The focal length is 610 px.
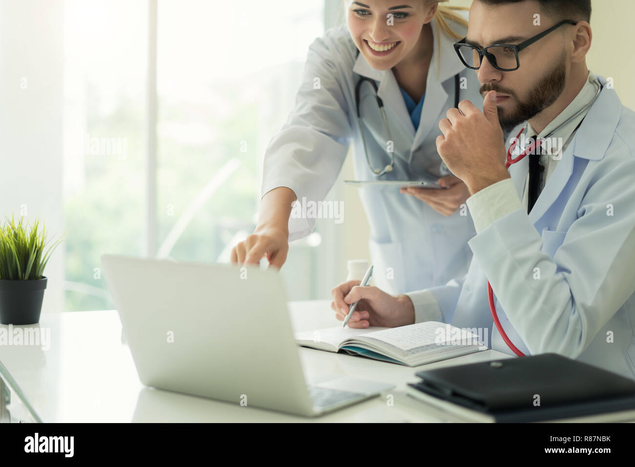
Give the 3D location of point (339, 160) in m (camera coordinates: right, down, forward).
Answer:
(0.06, -0.21, 1.74)

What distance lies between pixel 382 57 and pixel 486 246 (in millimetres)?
692

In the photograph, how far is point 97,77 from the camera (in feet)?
9.60

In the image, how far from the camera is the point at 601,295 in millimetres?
1057

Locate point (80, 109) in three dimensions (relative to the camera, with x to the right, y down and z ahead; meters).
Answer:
(-1.13, -0.59, 2.91)

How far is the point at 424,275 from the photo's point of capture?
6.43 ft

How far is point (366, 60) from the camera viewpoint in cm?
168

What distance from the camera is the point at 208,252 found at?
3.50 metres

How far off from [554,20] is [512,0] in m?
0.09

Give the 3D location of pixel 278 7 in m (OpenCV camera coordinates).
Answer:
(-0.22, -1.28, 3.45)

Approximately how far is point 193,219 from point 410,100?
6.00ft

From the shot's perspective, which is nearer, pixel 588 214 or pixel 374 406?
pixel 374 406

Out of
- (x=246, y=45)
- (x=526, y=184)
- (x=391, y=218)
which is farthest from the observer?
(x=246, y=45)

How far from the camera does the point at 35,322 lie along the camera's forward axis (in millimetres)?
1570

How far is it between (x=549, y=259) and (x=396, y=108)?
0.83m

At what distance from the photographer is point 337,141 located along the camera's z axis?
178 centimetres

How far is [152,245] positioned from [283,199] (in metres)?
1.78

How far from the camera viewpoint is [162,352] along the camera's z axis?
2.97 ft

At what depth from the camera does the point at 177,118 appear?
3.20m

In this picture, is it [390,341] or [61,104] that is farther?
[61,104]

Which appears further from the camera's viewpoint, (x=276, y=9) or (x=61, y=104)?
(x=276, y=9)

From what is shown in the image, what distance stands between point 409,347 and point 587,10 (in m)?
0.81

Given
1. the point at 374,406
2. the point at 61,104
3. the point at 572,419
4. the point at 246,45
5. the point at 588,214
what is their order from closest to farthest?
the point at 572,419 < the point at 374,406 < the point at 588,214 < the point at 61,104 < the point at 246,45
